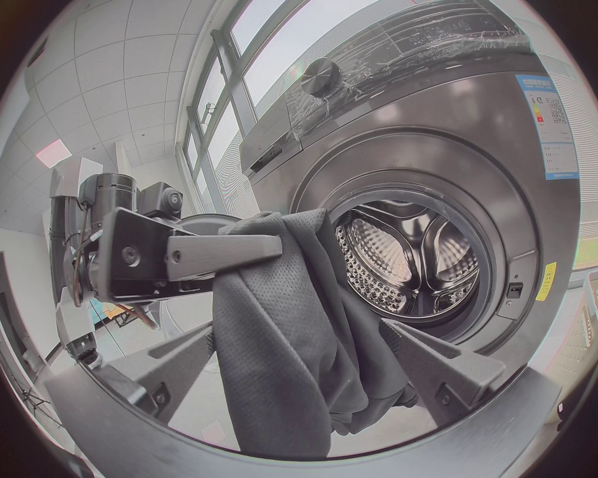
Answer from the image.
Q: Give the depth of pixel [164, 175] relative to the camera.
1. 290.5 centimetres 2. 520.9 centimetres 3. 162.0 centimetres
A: 1
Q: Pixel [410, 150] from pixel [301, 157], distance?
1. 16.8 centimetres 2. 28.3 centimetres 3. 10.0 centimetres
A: 1
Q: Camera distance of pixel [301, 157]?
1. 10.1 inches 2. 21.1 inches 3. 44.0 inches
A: 1
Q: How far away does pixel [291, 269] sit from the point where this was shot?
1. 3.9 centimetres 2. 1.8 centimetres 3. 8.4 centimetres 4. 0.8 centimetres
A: 3
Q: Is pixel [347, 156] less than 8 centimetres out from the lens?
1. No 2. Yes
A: 1
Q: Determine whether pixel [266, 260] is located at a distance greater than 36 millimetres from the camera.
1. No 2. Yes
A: 2
